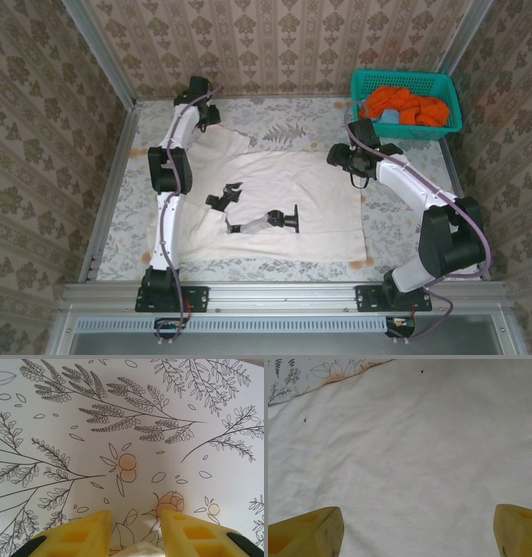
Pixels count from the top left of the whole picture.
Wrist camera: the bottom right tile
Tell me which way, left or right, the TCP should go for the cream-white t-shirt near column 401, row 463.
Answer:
I'd say left.
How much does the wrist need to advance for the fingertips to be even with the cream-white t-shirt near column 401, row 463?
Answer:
Looks like 0.111 m.
